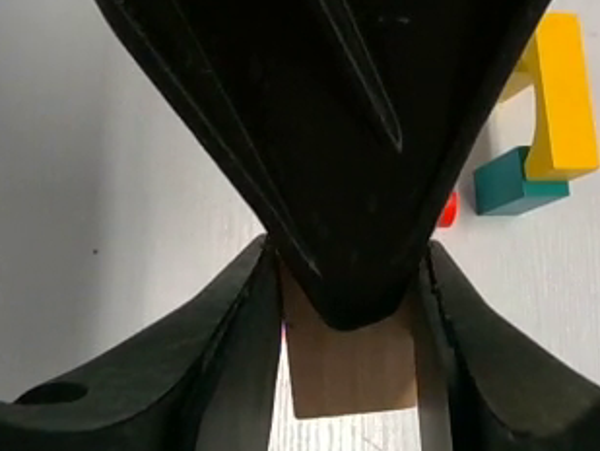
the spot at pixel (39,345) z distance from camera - 0.337 m
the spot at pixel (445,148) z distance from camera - 0.111 m
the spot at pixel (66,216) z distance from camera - 0.348 m
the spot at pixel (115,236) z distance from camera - 0.351 m
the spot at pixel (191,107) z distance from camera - 0.104 m
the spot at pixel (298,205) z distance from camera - 0.118 m
